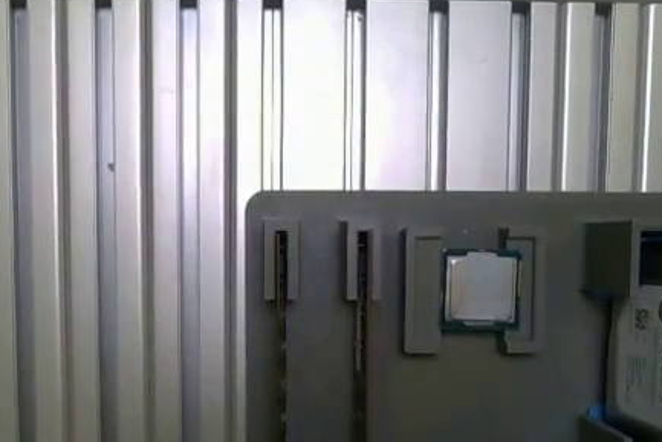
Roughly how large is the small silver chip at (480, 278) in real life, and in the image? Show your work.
True size ~ 3.5 cm
Opposite edges: (479, 327), (481, 251)
Size in the image = sqrt((481 - 479)**2 + (327 - 251)**2) = 76 px
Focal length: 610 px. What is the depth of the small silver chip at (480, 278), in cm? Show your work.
Distance from the camera = focal length * true size / size in the image = 610 * 3.5 / 76 = 28.1 cm
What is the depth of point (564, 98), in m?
0.287
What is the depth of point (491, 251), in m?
0.273
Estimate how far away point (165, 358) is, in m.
0.291
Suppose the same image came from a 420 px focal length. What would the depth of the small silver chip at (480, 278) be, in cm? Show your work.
Distance from the camera = focal length * true size / size in the image = 420 * 3.5 / 76 = 19.3 cm
